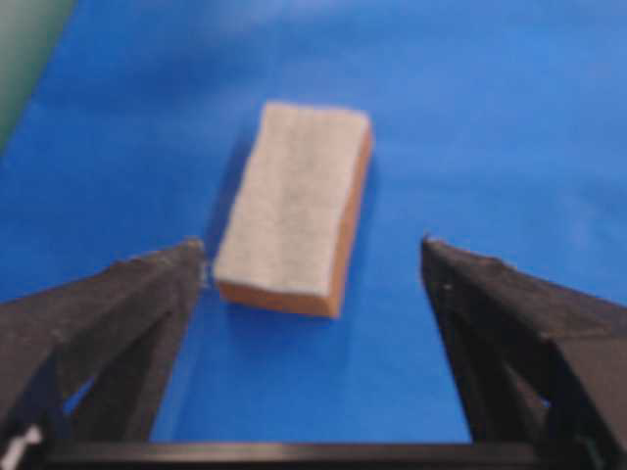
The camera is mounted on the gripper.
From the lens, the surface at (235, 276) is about 26.4 centimeters away.
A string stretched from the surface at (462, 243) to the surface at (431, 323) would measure 4.4 centimeters.
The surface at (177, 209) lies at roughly 33.2 centimeters from the camera.
